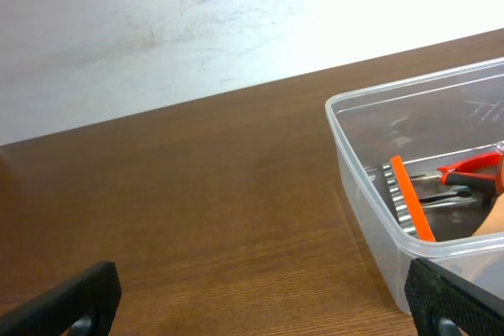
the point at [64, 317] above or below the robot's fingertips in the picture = below
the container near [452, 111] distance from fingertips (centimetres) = 29.9
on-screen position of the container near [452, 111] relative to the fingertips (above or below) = above
